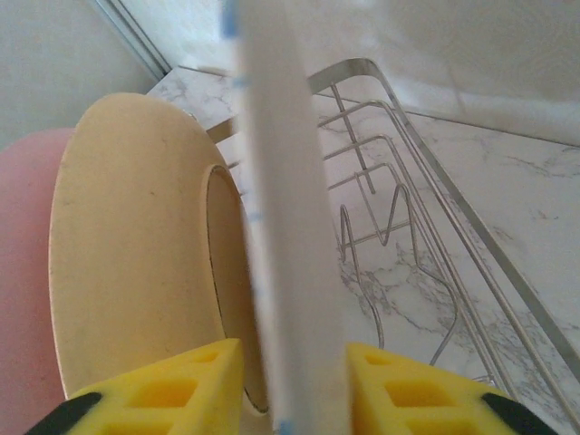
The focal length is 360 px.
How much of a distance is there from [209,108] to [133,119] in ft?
1.37

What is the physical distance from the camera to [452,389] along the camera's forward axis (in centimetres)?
6.5

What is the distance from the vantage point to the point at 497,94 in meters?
0.27

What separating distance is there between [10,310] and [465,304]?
9.16 inches

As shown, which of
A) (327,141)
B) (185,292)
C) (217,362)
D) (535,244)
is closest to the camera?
(217,362)

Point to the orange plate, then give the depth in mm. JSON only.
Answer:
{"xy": [136, 245], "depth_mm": 105}

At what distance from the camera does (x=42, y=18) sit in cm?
59.1

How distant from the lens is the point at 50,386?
0.10 metres

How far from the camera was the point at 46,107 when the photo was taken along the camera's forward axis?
2.089 ft

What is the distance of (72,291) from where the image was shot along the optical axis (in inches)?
3.48

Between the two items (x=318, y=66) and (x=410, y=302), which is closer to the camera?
(x=410, y=302)

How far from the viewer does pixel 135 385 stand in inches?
2.63

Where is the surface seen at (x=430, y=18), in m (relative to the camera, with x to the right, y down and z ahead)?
(0.100, -0.144, 0.251)

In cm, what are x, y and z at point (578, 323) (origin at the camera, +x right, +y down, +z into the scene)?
(16.2, 5.8, 19.8)

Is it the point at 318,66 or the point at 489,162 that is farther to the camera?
the point at 318,66

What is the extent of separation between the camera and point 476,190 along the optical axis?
270mm

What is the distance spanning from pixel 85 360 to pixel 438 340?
203mm

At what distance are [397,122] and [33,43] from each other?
0.62m
